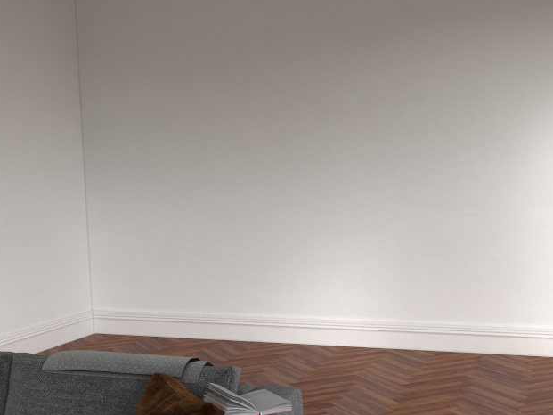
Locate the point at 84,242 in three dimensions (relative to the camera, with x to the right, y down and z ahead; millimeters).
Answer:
(-1942, 357, 7978)

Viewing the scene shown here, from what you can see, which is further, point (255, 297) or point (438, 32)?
point (255, 297)

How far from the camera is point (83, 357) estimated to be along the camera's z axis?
3.38 metres

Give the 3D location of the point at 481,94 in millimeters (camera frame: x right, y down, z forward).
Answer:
(1698, -928, 6650)

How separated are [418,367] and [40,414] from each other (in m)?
3.65

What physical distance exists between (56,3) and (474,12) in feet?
12.7

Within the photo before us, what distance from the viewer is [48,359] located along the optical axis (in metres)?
3.44

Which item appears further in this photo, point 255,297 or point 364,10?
point 255,297

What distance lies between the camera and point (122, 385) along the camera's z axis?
326 centimetres

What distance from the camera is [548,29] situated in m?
6.45

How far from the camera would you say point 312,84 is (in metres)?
7.16

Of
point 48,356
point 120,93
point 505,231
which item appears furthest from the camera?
point 120,93

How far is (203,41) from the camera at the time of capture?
7503mm

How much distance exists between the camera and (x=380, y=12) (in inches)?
272

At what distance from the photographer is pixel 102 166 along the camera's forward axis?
794cm

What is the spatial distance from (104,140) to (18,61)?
3.83 feet

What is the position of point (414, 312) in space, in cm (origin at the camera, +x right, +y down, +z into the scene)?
(122, 92, 691)

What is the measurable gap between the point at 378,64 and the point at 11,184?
337 cm

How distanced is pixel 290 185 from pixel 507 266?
204cm

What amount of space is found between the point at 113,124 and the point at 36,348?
230cm

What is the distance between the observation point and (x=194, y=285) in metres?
7.65

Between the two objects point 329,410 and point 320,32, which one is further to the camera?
point 320,32

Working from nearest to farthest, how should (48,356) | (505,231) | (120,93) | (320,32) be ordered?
1. (48,356)
2. (505,231)
3. (320,32)
4. (120,93)
